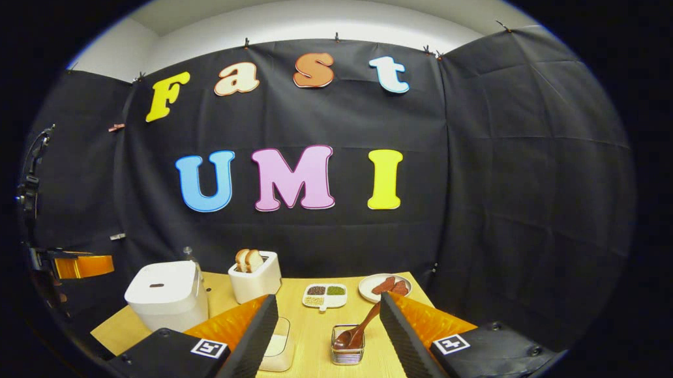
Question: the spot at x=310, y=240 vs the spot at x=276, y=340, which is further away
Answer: The spot at x=310, y=240.

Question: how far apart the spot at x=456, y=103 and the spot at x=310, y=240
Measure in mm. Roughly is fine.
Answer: Around 1176 mm.

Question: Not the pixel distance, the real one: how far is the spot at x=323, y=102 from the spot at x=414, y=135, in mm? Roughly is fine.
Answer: Around 492 mm.

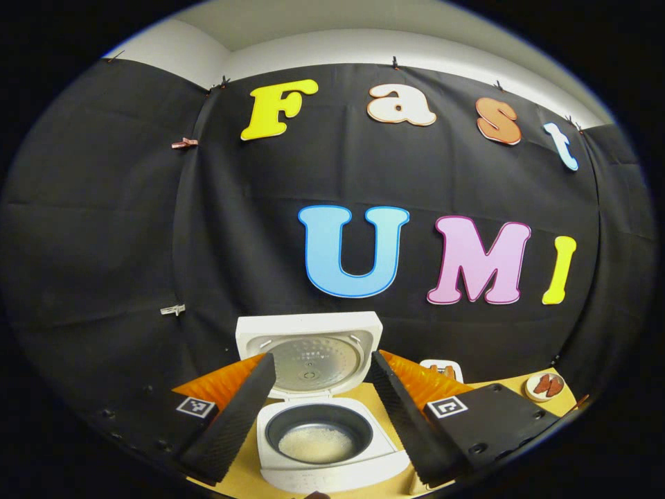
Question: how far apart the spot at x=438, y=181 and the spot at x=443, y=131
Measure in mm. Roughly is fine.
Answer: Around 224 mm.

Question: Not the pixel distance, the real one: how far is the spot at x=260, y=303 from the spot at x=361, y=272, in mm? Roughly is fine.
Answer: Around 339 mm.

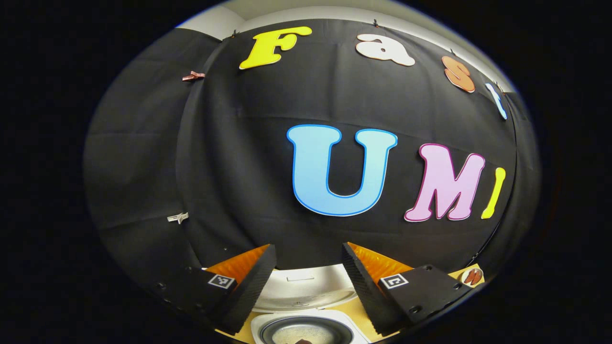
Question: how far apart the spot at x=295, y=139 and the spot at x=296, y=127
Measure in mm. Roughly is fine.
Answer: Around 41 mm.

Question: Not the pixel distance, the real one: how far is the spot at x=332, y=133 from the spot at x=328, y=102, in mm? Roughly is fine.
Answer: Around 112 mm.

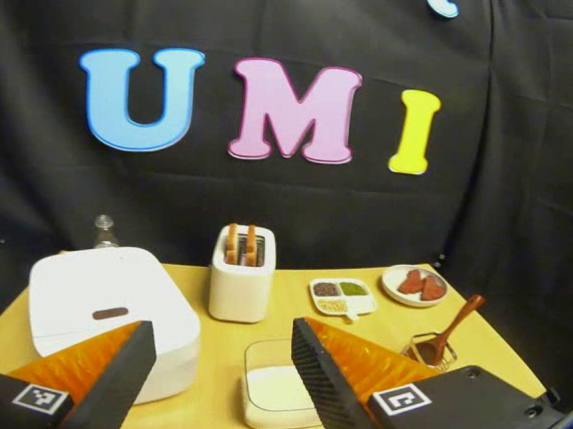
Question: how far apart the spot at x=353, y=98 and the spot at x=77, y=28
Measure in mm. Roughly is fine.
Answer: Around 768 mm.

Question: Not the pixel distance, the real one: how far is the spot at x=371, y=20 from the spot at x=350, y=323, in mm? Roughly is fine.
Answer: Around 891 mm.

